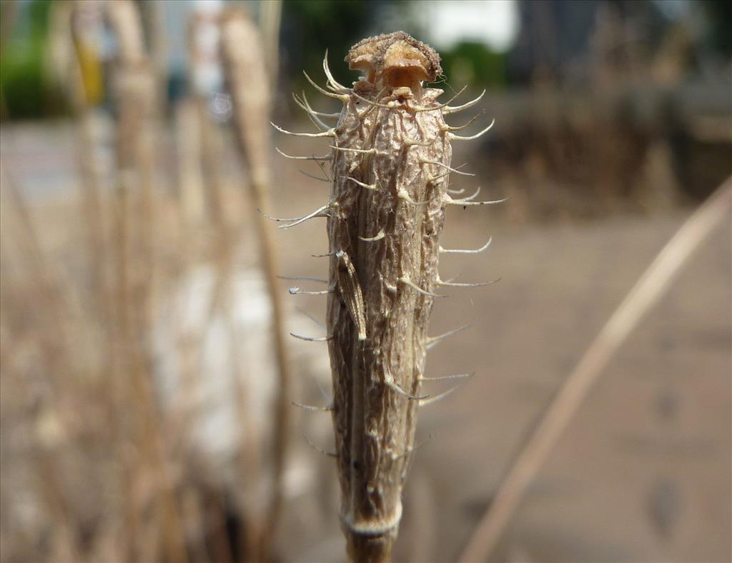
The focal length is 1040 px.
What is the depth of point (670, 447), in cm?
8.7
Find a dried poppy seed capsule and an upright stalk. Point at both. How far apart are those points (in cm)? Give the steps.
Dried poppy seed capsule: at (382, 278), depth: about 4.6 cm
Upright stalk: at (257, 163), depth: about 6.9 cm
Gap across the image: about 1.1 cm
Depth gap = 6.9 - 4.6 = 2.3 cm
Total distance = sqrt(gap across the image^2 + depth gap^2) = sqrt(1.1^2 + 2.3^2) = 2.5 cm
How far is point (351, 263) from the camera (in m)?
0.046
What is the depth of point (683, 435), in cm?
8.9
